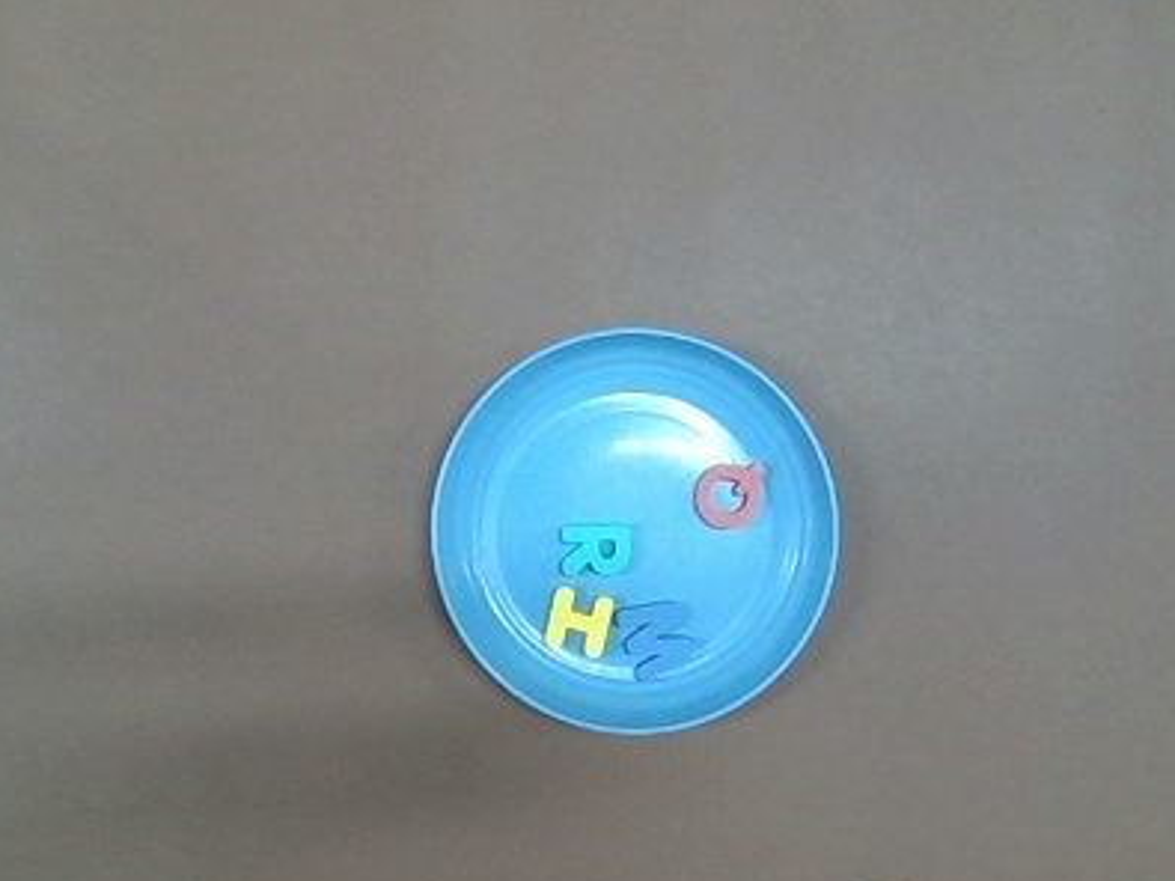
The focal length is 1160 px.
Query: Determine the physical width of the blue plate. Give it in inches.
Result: 7.8 inches
